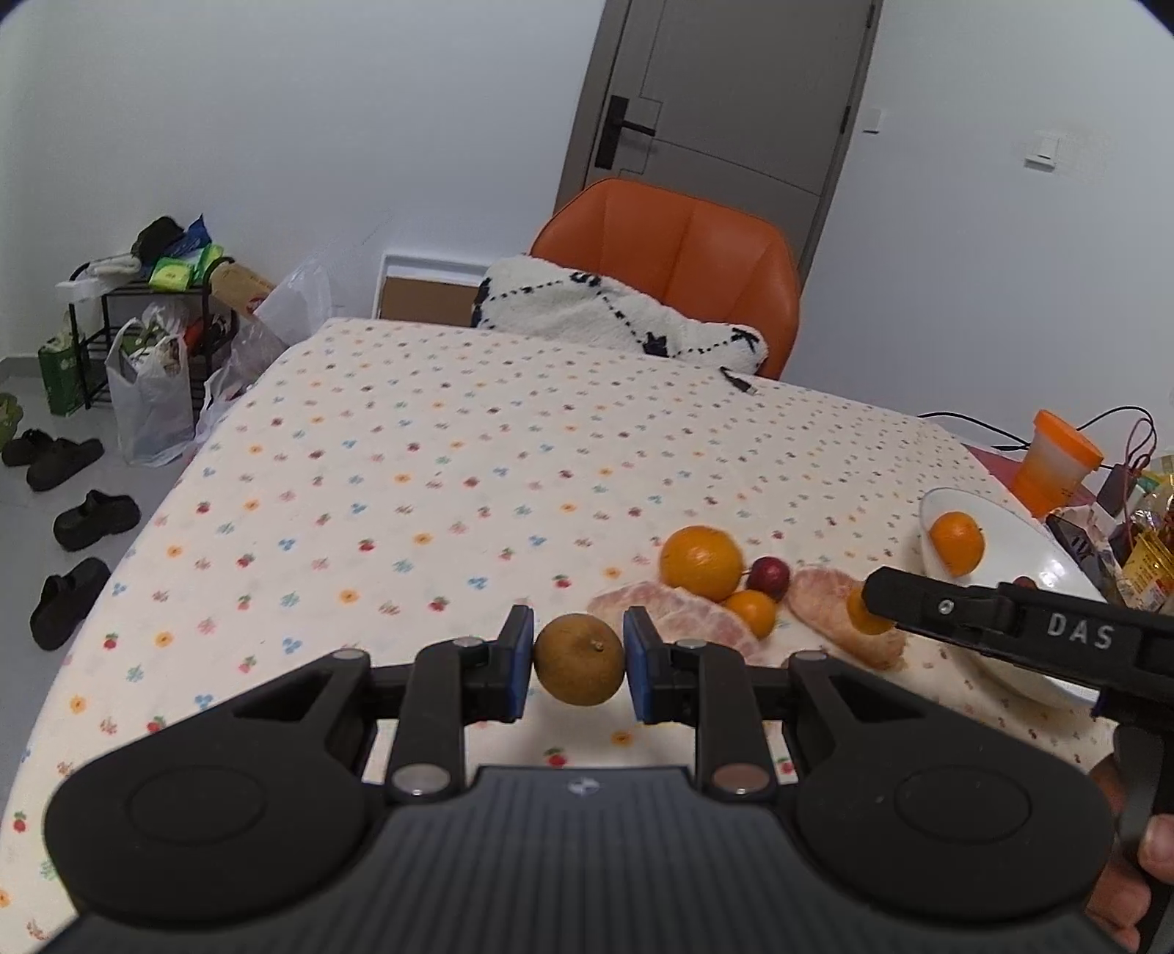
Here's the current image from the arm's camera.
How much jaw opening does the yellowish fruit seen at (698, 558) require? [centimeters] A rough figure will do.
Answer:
4
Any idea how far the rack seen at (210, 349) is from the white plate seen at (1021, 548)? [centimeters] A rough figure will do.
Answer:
188
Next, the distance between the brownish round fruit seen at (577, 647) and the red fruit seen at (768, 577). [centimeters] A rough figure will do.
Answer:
15
